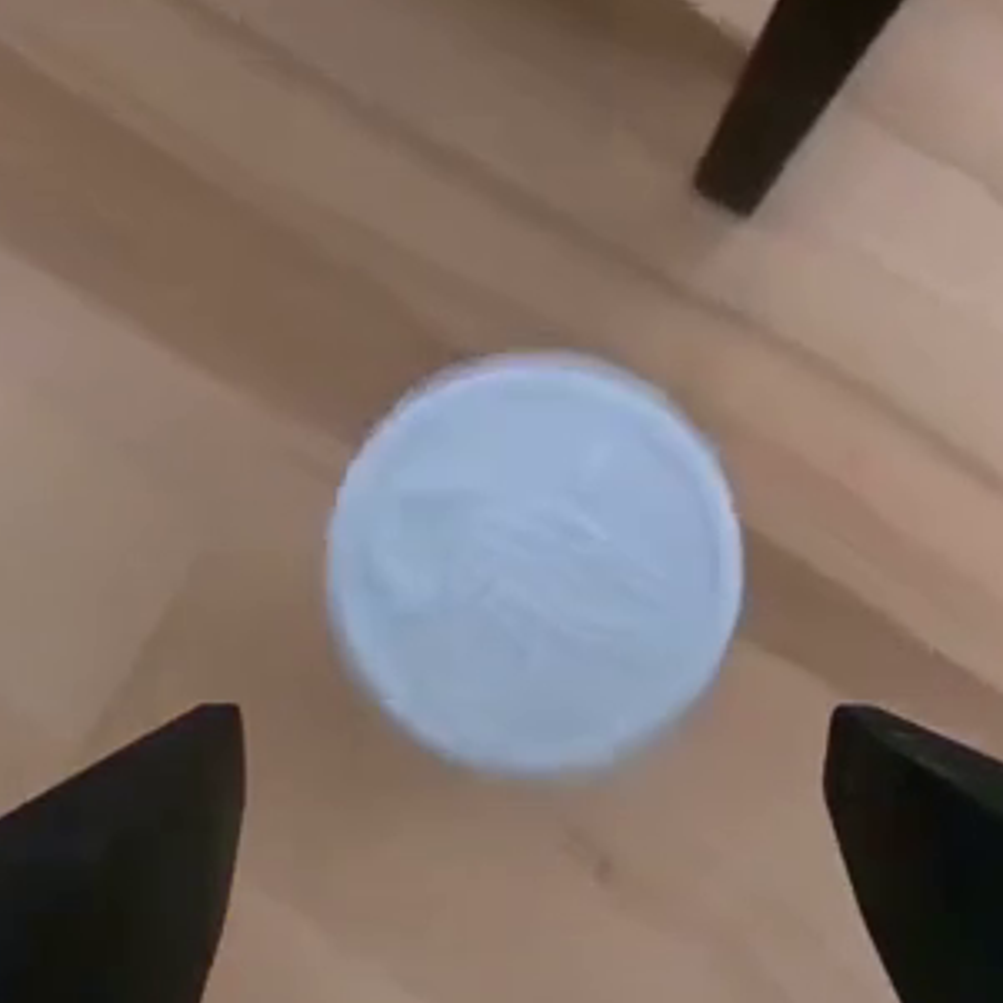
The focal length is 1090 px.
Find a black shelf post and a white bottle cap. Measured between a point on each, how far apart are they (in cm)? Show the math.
Black shelf post: at (801, 74), depth ≈ 13.5 cm
White bottle cap: at (541, 561), depth ≈ 9.7 cm
Gap across the image ≈ 7.1 cm
Depth gap = 13.5 − 9.7 = 3.8 cm
Total distance = √(gap across the image² + depth gap²) = √(7.1² + 3.8²) = 8.1 cm
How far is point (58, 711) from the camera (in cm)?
18.4
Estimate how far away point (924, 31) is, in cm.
17.0
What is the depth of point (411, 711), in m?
0.099
